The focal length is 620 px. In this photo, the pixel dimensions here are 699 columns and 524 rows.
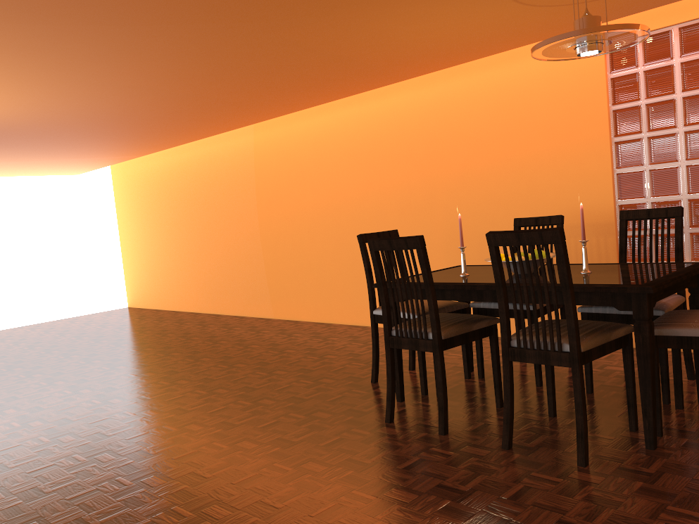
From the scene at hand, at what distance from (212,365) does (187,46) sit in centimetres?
216

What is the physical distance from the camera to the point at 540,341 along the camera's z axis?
218cm

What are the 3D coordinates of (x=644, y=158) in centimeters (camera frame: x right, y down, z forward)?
(160, -56, 339)

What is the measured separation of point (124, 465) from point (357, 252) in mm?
2836

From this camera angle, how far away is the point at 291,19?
2.53m

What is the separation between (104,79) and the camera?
3203 mm

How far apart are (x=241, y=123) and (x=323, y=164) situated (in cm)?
74

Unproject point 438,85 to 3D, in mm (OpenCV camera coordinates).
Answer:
(611, -1207, 4264)

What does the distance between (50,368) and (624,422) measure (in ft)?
12.9

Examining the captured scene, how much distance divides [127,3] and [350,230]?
3.02 m

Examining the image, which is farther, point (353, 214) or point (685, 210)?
point (353, 214)

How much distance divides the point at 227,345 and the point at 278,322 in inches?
36.3

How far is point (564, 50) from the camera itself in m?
2.46

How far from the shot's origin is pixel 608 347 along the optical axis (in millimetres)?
2209

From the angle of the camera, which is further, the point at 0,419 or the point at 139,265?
the point at 139,265

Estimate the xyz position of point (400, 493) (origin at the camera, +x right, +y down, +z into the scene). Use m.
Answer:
(0.17, 0.75, 2.01)

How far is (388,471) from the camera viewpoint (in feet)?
7.17

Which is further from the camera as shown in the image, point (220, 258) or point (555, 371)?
point (220, 258)

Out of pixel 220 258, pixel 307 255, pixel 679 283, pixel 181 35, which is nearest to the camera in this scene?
pixel 679 283

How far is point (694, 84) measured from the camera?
318cm

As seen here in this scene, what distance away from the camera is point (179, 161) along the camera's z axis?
6.76m

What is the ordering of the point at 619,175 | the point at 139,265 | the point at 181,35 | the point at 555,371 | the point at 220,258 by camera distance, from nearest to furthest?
the point at 181,35 < the point at 555,371 < the point at 619,175 < the point at 220,258 < the point at 139,265

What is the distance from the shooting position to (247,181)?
5934mm
